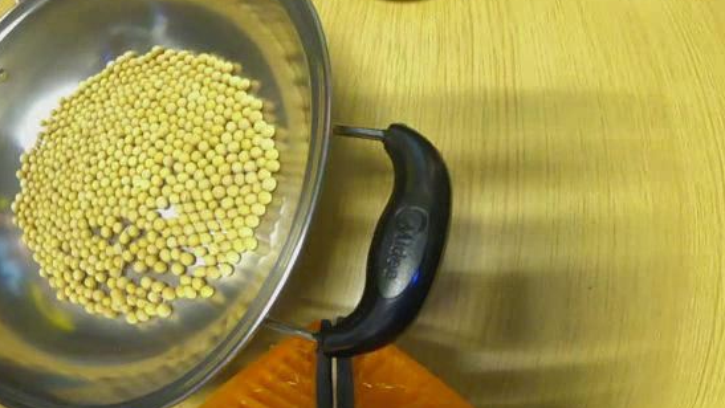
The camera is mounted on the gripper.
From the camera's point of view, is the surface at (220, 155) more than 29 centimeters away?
no
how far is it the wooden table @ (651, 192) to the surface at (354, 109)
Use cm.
about 15.3 centimeters
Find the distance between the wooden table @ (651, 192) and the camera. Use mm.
about 167 millimeters
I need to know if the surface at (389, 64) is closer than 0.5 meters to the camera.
yes
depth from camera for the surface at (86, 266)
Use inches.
about 7.3 inches
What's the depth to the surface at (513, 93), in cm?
about 19.3 centimeters
